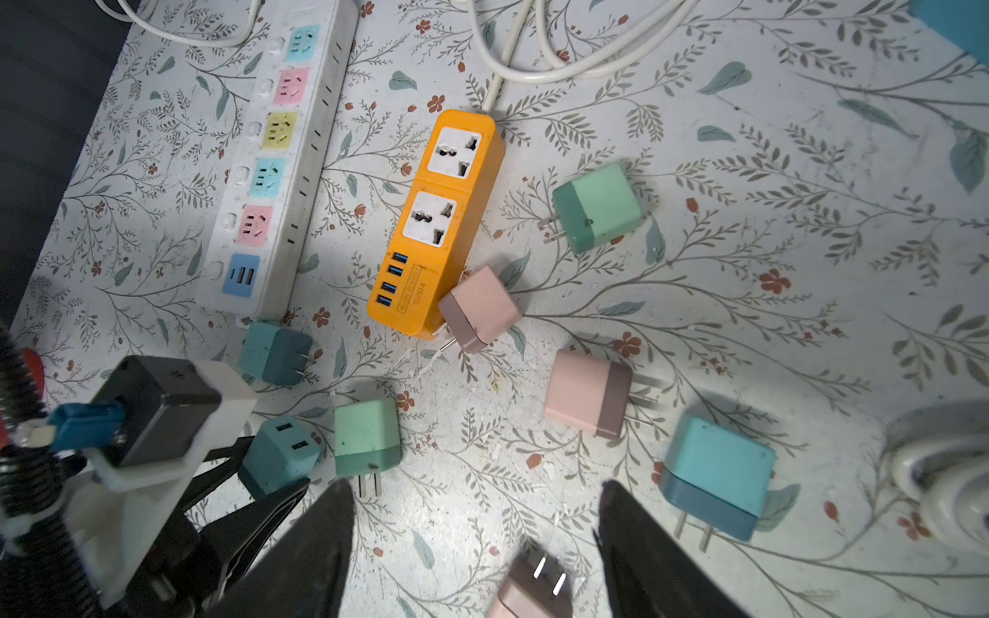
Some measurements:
How far left or right should I steer the arm to line up with the teal cube-shaped plastic plug at (369, 445)?
Answer: 0.077 m left.
How far are the fingers' ends from the pink cube-shaped plastic plug at (479, 310)?
Answer: 0.146 m.
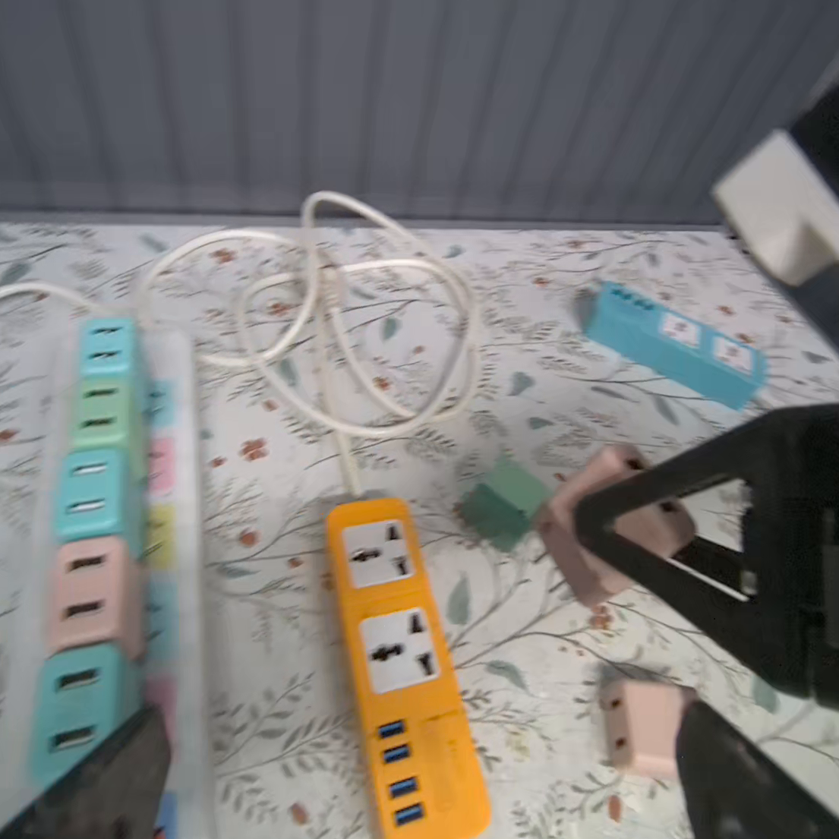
How far left or right should I steer the arm to line up with the pink plug at (660, 525)?
Answer: 0.080 m right.
How far are the fingers' ends from the power strip at (433, 807)?
Answer: 0.156 m.
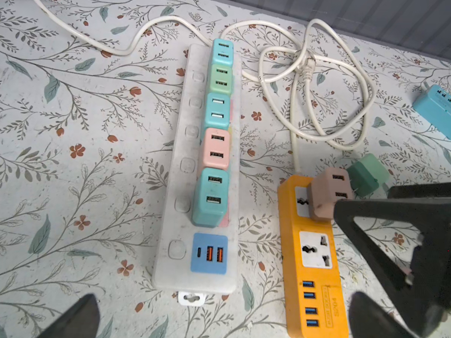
How far left or right should I steer the arm to line up with the white power strip at (174, 276)?
Answer: 0.043 m left.
How far are the fingers' ends from the orange power strip at (316, 318)?
Answer: 0.188 m.
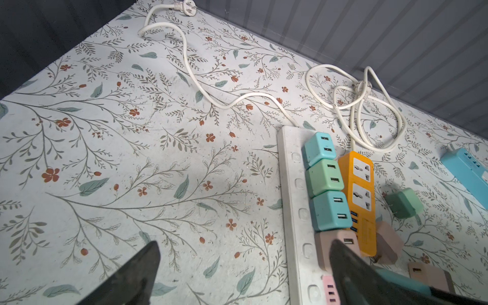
How far left or right should I steer the arm to line up with the teal plug at (329, 207)?
Answer: 0.104 m right.
How far are the fingers' ends from the white power strip at (307, 292)?
Answer: 0.166 m.
